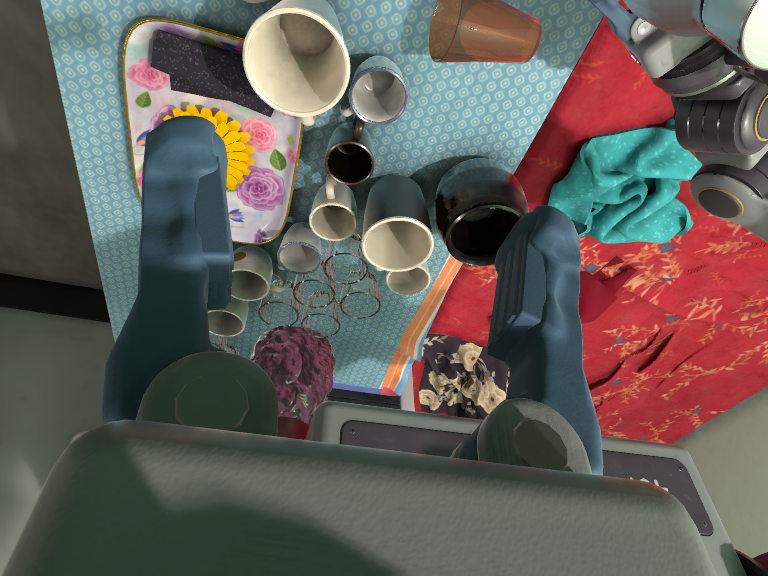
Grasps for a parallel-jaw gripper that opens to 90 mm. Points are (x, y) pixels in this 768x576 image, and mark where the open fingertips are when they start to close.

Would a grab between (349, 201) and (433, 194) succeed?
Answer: No

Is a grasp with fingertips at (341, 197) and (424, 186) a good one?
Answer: No

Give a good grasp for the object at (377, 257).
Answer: [[357, 230], [436, 226]]

